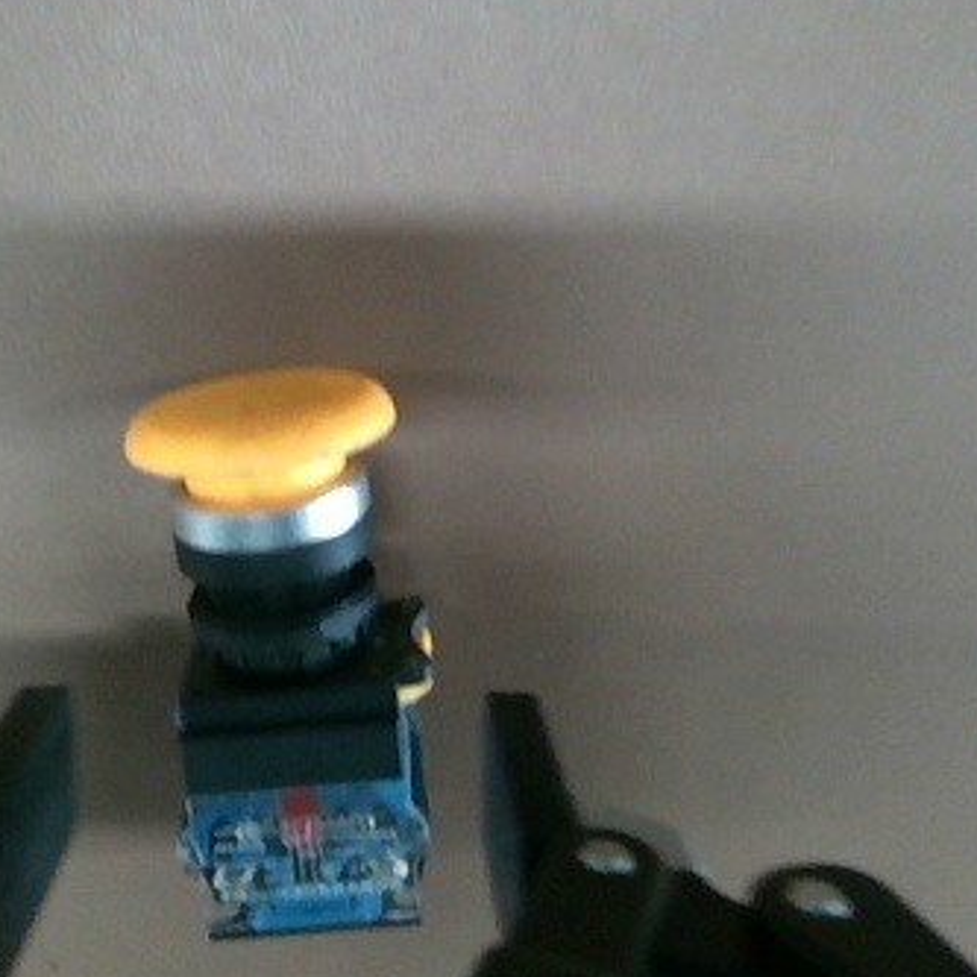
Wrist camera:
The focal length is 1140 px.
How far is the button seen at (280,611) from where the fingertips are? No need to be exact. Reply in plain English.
From the end effector fingertips to the button seen at (280,611) it is 2 centimetres.
